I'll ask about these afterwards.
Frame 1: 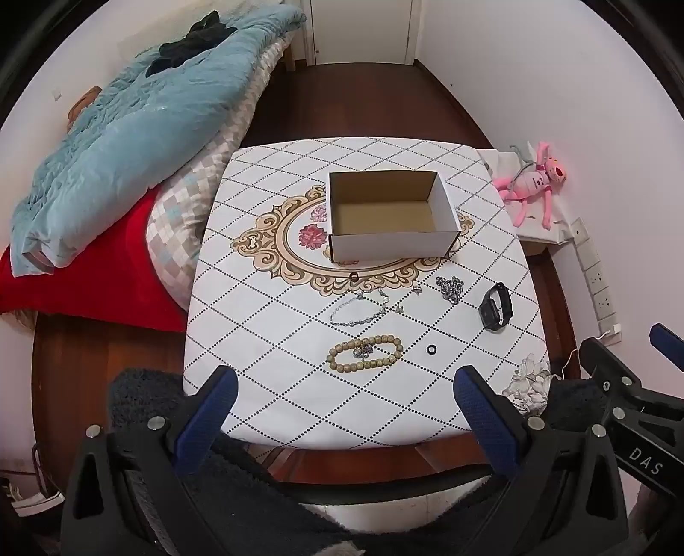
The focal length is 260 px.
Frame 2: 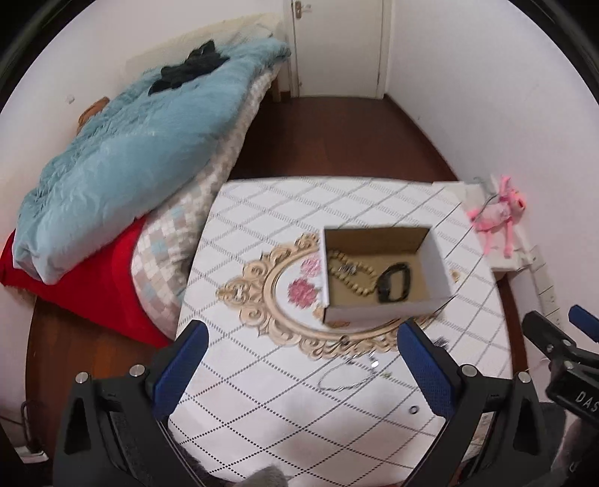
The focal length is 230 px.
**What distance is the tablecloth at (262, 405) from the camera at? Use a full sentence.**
Measured from the camera, the tablecloth at (262, 405) is 259 mm away.

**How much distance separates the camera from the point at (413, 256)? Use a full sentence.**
The range from the camera to the point at (413, 256) is 367 mm.

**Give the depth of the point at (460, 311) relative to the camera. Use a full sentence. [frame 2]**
Along the camera's viewing axis, the point at (460, 311) is 309 mm out.

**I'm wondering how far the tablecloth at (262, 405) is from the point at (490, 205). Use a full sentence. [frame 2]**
Going straight from the point at (490, 205) to the tablecloth at (262, 405) covers 977 mm.

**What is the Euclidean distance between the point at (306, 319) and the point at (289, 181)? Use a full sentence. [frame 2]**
The segment joining the point at (306, 319) and the point at (289, 181) has a length of 302 mm.

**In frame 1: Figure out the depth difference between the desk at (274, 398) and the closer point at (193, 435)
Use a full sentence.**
Relative to the point at (193, 435), the desk at (274, 398) is further back by 251 mm.

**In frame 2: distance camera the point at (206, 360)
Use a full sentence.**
Looking through the camera, the point at (206, 360) is about 293 mm away.

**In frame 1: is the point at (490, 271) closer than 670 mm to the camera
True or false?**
True.

